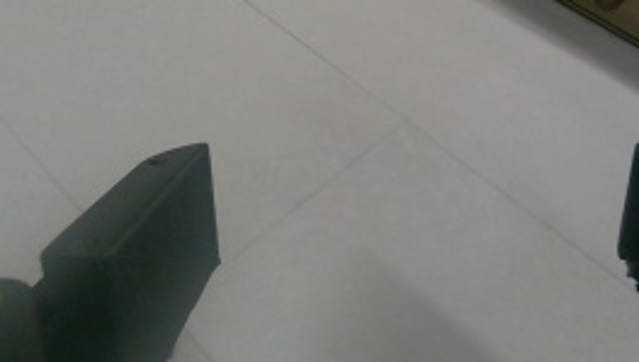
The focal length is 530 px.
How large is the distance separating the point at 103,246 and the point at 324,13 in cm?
15.7

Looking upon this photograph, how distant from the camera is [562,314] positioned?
5.48 inches

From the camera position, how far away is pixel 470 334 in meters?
0.135

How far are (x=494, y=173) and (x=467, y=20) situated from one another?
3.02 inches

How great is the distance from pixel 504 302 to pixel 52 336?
11.0 centimetres

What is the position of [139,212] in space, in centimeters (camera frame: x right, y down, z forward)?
(-2.4, 0.4, 7.4)

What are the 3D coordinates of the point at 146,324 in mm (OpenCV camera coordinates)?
(-23, 19, 75)

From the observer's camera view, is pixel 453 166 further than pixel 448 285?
Yes

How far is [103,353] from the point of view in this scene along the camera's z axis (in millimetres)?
69

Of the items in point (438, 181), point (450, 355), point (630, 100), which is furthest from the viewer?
point (630, 100)

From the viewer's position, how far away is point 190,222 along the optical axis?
8.6 centimetres

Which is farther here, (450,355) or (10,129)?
(10,129)

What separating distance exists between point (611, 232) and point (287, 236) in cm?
9.8

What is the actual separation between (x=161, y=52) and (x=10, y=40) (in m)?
0.049

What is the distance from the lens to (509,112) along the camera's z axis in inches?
7.07

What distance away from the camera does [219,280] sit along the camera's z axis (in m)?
0.140

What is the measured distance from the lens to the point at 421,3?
21.1 centimetres

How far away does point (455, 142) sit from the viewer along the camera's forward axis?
171 millimetres

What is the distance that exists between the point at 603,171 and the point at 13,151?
0.182m

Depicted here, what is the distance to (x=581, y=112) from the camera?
0.182m

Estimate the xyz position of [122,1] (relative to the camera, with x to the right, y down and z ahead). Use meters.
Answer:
(-0.072, -0.067, 0.199)

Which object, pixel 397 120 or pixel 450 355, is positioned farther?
pixel 397 120

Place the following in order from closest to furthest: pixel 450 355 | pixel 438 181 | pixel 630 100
pixel 450 355 < pixel 438 181 < pixel 630 100
